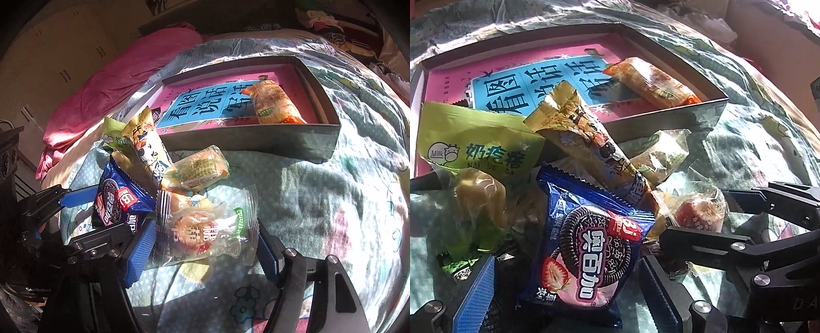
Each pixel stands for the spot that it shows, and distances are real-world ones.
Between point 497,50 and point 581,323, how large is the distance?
1.087ft

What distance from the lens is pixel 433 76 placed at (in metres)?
0.232

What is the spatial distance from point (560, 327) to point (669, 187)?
12.9 centimetres

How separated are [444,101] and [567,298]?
0.240 meters

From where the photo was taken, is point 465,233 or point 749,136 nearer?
point 465,233

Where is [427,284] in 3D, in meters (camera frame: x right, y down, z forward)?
(-0.110, 0.069, 0.099)

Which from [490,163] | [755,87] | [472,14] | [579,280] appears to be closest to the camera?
[579,280]

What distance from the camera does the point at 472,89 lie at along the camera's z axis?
0.749ft

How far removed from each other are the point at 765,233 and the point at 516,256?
196 mm

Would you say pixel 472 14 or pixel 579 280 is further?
pixel 472 14

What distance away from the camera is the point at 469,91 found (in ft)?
0.733

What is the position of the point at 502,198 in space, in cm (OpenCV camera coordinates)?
(-6.3, 1.7, 12.4)

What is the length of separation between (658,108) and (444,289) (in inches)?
9.26

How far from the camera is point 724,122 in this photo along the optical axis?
0.856ft

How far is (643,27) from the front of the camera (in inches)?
19.10

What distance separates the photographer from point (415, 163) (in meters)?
0.151

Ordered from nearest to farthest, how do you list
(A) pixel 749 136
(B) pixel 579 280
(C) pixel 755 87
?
(B) pixel 579 280 < (A) pixel 749 136 < (C) pixel 755 87

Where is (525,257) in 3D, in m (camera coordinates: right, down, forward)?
(-0.048, 0.050, 0.119)

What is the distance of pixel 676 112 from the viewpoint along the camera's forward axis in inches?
7.67

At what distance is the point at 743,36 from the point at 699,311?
180.9 centimetres

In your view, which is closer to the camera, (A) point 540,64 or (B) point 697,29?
(A) point 540,64

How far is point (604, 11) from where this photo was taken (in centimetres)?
53.8

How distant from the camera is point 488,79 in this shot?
0.243 metres
